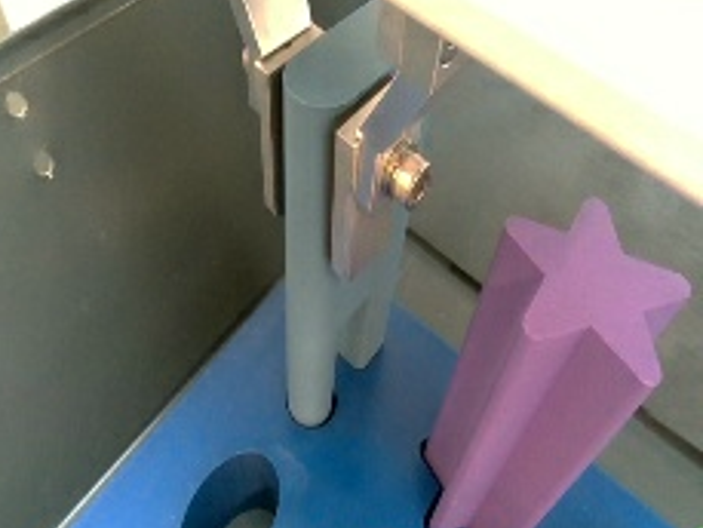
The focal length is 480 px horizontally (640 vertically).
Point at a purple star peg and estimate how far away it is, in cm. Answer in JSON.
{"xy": [560, 351], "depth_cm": 11.8}
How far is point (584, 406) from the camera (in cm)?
12.1
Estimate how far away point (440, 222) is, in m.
0.31
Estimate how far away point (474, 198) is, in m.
0.30
